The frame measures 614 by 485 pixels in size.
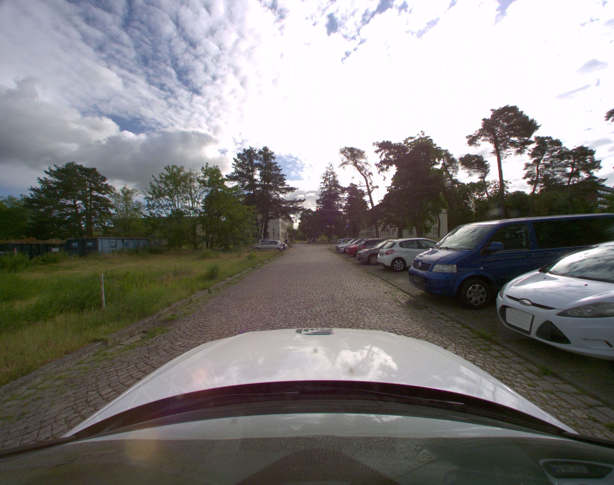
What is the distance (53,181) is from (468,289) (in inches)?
2673

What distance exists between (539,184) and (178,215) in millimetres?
72080

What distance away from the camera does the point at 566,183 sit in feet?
154

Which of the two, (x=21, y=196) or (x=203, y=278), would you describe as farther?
(x=21, y=196)

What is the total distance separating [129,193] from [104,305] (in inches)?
2482

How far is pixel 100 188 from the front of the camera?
53200 mm

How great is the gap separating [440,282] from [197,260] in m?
17.6

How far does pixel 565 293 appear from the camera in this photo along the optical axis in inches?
119

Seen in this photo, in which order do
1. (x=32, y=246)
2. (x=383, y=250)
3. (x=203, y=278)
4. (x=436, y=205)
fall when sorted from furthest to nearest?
(x=436, y=205)
(x=32, y=246)
(x=383, y=250)
(x=203, y=278)

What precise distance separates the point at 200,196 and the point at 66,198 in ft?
126

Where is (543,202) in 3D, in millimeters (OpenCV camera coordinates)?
(49076, -8121, 48619)

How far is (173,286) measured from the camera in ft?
22.3

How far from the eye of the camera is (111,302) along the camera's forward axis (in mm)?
5155

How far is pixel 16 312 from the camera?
4101 millimetres

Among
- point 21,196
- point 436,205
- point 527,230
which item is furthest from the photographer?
point 21,196

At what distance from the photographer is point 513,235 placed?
5554mm

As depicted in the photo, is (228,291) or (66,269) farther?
(66,269)

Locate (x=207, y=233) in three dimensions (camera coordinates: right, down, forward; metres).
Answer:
(-11.75, -0.86, 25.90)

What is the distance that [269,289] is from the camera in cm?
698

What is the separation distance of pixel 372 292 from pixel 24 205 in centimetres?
7813

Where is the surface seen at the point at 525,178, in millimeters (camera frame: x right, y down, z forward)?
(47744, -13740, 51079)

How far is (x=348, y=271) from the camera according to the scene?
10520mm
